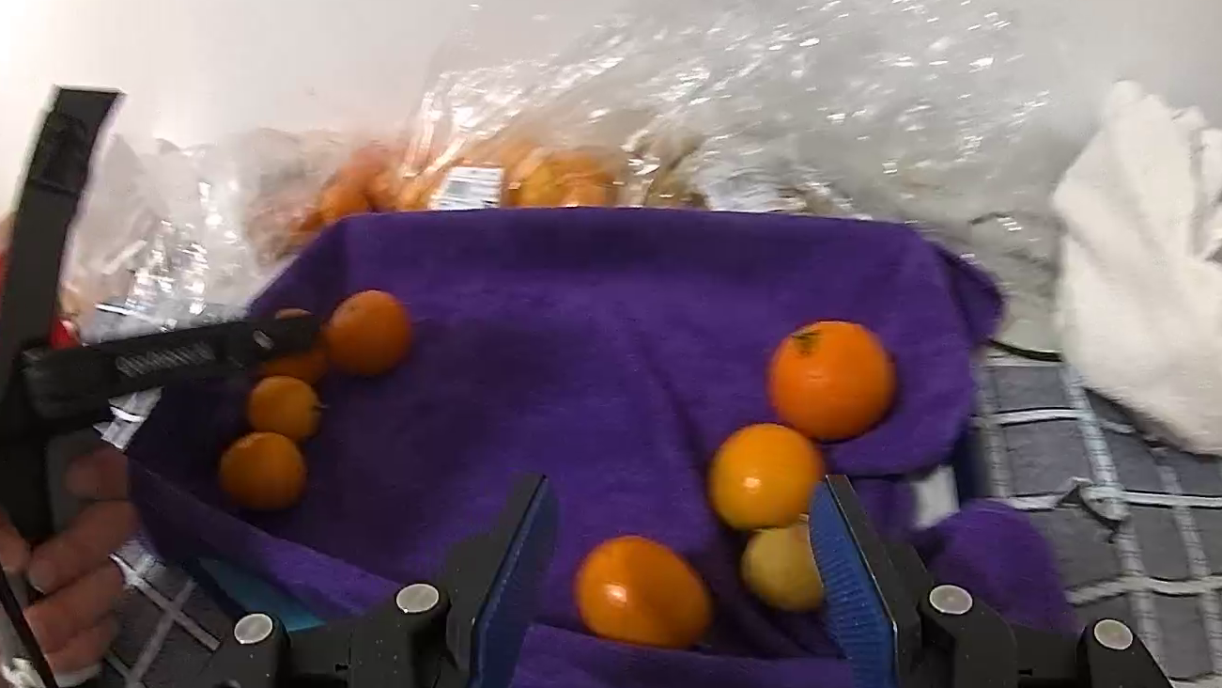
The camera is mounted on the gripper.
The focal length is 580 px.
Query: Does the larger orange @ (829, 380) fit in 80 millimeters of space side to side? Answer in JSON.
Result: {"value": true}
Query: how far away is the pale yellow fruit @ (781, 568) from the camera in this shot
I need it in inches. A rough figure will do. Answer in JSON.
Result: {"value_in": 6}
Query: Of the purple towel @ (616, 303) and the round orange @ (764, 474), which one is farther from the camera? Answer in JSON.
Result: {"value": "purple towel"}
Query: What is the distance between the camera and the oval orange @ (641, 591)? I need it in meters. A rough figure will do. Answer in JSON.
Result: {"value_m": 0.14}
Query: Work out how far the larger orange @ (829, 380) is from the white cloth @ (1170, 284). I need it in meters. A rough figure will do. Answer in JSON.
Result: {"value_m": 0.15}
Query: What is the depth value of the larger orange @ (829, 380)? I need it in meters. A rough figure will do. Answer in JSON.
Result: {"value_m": 0.18}
